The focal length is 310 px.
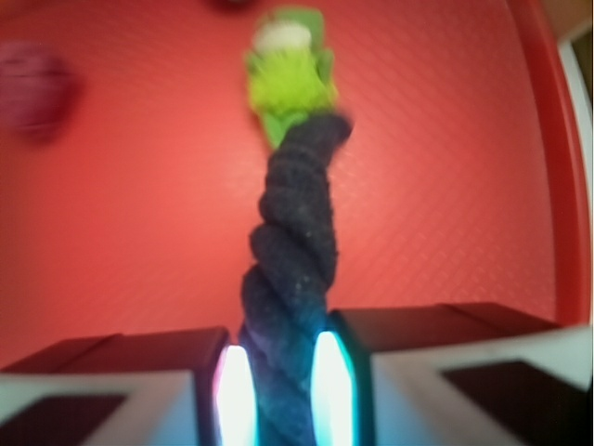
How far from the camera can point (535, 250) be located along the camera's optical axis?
0.17m

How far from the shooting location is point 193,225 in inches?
6.72

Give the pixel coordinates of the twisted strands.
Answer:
(288, 280)

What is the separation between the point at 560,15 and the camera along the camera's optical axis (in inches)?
6.01

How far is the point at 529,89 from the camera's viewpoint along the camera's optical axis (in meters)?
0.17

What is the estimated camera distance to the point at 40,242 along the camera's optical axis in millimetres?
172

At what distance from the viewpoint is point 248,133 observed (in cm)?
16.9

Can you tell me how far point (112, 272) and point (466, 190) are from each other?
20.7 cm

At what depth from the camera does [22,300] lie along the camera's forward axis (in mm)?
173

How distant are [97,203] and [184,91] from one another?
0.262 ft

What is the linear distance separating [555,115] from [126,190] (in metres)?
0.25

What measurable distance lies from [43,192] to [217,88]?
0.12 meters

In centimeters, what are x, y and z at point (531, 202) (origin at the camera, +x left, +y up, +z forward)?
(-14.7, 1.5, 17.1)

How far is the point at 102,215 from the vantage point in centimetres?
17.1

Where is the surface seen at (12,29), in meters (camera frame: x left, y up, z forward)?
(0.171, 0.126, 0.167)
